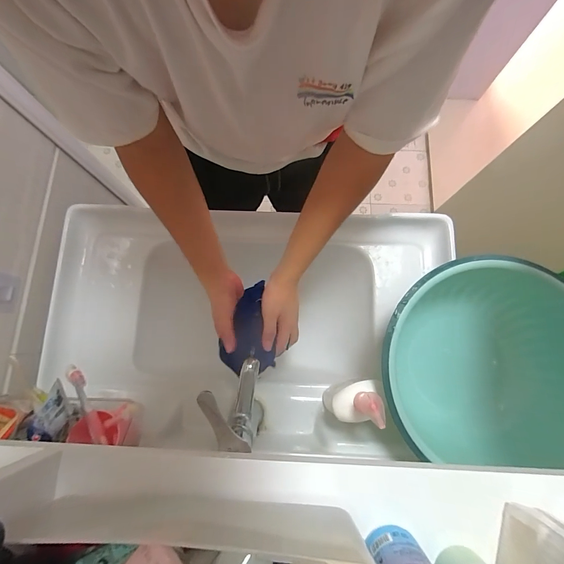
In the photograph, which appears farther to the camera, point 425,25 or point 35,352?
point 35,352

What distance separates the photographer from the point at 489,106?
1.41 m

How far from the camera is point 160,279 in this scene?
668mm

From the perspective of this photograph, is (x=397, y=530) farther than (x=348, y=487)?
No

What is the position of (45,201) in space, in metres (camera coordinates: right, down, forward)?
(-0.476, -0.161, 0.617)

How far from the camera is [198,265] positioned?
47.1 centimetres

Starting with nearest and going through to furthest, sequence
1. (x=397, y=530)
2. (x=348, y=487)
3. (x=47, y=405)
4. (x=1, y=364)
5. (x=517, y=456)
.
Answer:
(x=397, y=530) < (x=348, y=487) < (x=47, y=405) < (x=517, y=456) < (x=1, y=364)

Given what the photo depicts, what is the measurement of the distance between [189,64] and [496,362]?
63.8 centimetres

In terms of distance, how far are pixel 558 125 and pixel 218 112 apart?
798mm

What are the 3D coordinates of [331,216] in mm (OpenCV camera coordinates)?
(76, -102, 474)

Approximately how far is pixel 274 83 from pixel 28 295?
598mm

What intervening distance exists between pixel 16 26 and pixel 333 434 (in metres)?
0.64

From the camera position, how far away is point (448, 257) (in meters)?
0.61

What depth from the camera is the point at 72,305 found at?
0.62 m

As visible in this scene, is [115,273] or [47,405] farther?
[115,273]

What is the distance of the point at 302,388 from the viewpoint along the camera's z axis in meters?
0.61

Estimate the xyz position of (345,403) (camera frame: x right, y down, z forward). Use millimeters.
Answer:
(99, 191, 483)

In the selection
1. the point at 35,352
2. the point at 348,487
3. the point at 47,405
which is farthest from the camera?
the point at 35,352

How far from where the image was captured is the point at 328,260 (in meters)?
0.72

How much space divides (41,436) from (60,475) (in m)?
0.28

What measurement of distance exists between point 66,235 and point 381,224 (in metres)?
0.65

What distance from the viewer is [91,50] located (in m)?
0.26

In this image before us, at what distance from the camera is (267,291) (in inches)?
19.97
